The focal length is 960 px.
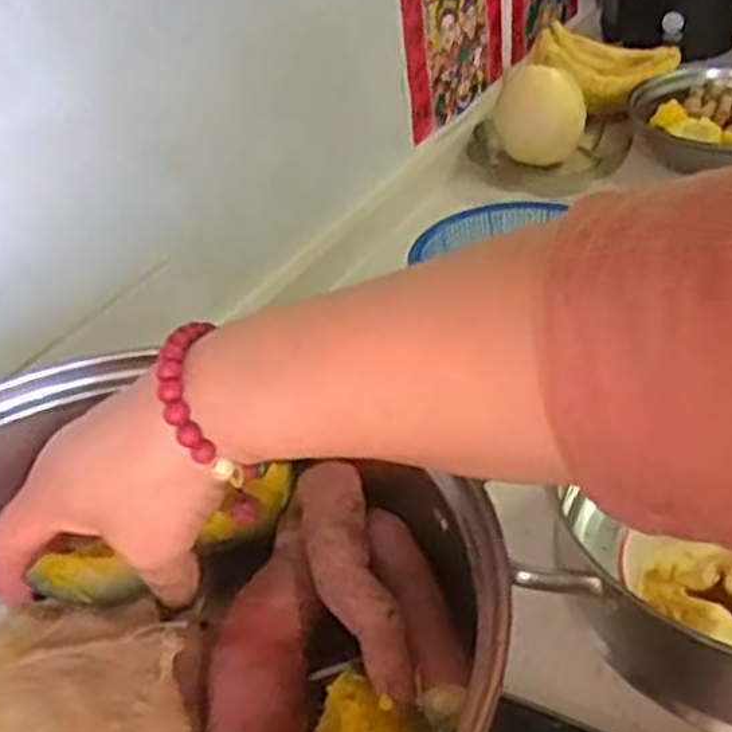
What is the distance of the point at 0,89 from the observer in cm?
55.6

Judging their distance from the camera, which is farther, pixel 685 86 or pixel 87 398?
pixel 685 86

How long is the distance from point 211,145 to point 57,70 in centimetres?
17.9

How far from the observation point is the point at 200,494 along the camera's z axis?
0.328m

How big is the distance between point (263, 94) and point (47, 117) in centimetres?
24.3

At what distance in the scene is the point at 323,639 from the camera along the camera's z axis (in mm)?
377

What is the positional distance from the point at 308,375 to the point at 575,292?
89 mm

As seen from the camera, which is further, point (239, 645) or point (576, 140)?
point (576, 140)

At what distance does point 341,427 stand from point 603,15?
3.909 feet

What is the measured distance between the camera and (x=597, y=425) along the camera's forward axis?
0.249 metres

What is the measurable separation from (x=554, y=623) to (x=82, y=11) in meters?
0.467

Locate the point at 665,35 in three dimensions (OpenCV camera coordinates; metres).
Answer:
(0.399, -0.440, 1.242)

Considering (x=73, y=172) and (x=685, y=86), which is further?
(x=685, y=86)

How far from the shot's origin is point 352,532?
1.245 ft

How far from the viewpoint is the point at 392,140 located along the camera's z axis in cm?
96.6

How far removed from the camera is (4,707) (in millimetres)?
353

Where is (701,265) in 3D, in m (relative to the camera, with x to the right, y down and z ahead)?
(0.081, -0.024, 0.228)

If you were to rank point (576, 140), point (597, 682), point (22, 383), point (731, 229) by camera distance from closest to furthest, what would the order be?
point (731, 229)
point (22, 383)
point (597, 682)
point (576, 140)

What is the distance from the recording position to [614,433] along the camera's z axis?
0.809 ft

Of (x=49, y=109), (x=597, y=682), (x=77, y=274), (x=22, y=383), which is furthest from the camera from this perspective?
(x=77, y=274)

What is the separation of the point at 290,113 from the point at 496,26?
0.373m

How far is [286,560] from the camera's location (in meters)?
0.385

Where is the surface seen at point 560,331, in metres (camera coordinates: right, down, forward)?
(0.051, -0.009, 0.248)
